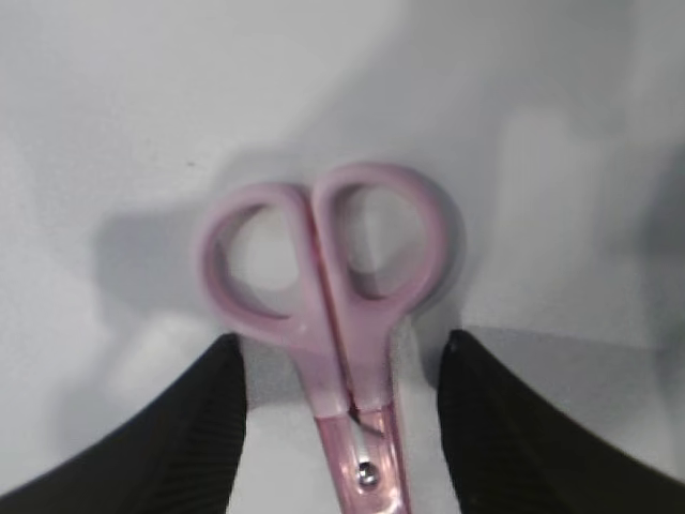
farthest of the spot at pixel 297,455 and the spot at pixel 155,496	the spot at pixel 297,455
farthest of the spot at pixel 542,387 and the spot at pixel 138,56	the spot at pixel 542,387
depth at the pink scissors at 328,268	11.2 cm
